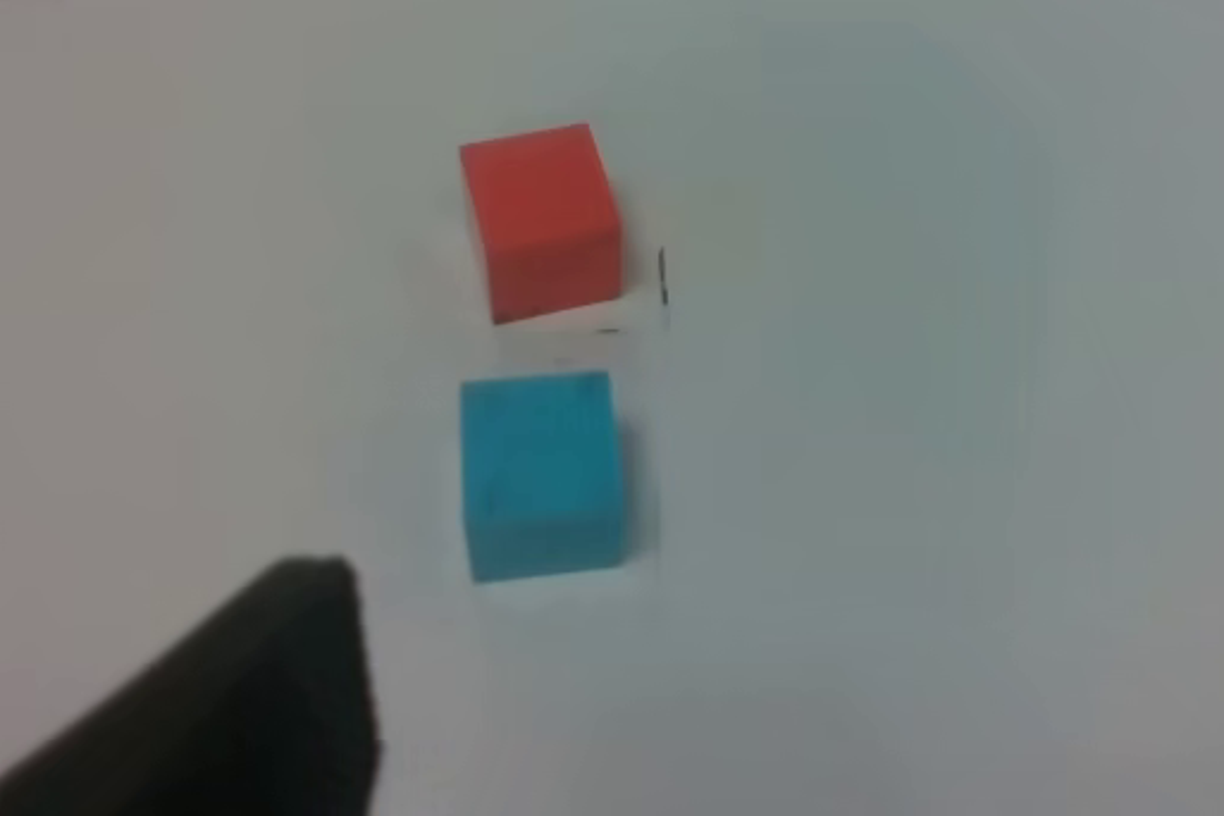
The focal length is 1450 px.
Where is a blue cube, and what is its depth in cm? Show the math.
Pixel: (547, 495)
Edge pixels: (535, 379), (550, 574)
Apparent size = sqrt((550 - 535)**2 + (574 - 379)**2) = 196 px
Actual size ~ 5.3 cm
Distance from the camera = focal length * actual size / apparent size = 1450 * 5.3 / 196 = 39.2 cm
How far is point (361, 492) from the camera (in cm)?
40.4
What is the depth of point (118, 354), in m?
0.42
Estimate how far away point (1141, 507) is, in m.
0.43
